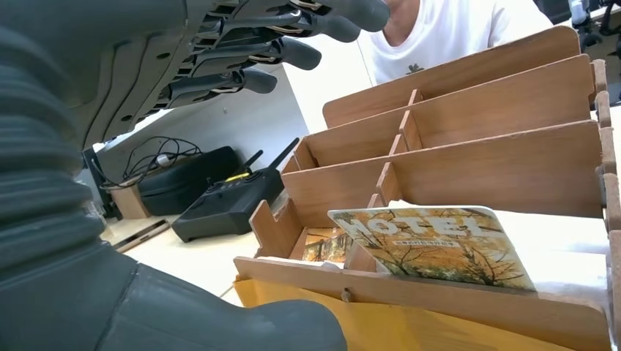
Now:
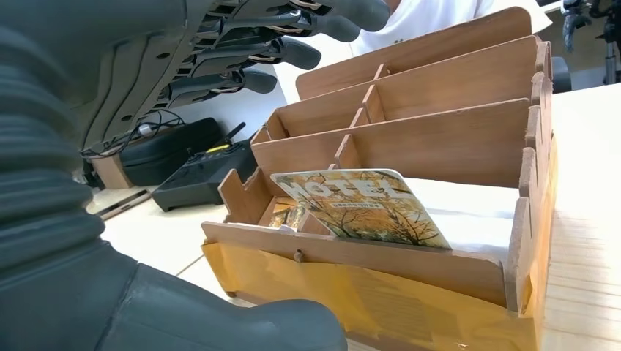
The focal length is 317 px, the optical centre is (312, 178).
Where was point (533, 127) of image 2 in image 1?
[610, 151]
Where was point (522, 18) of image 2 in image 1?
[568, 37]
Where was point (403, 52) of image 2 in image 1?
[437, 76]
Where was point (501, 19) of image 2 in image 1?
[545, 39]
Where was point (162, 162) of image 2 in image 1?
[181, 192]
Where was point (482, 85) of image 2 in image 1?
[528, 107]
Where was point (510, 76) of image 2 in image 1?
[561, 97]
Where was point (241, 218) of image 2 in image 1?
[272, 251]
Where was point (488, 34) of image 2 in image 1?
[530, 55]
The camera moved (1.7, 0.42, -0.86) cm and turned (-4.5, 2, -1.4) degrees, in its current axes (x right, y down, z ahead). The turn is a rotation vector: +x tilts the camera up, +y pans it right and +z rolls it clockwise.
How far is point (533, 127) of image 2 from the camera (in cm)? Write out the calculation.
Same point in image 1: (610, 151)
Lens distortion: small
Without the rotation = (610, 151) rotated by (4.5, -2, 1.4) degrees = (593, 134)
Shift in x = 593 - 533 = 60 px
Pixels from centre = 593 - 312 = 281 px
Depth = (focal length · move right - pixels from centre · move ahead) / shift = (317 · 1.7 - 281 · (-0.86)) / 60 = (538.9 - (-241.66)) / 60 = 780.56 / 60 = 13.0 cm
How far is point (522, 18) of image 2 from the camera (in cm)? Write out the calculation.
Same point in image 1: (568, 37)
Lens distortion: small
Without the rotation = (568, 37) rotated by (4.5, -2, 1.4) degrees = (563, 17)
Shift in x = 563 - 522 = 41 px
Pixels from centre = 563 - 312 = 251 px
Depth = (focal length · move right - pixels from centre · move ahead) / shift = (317 · 1.7 - 251 · (-0.86)) / 41 = (538.9 - (-215.86)) / 41 = 754.76 / 41 = 18.4 cm
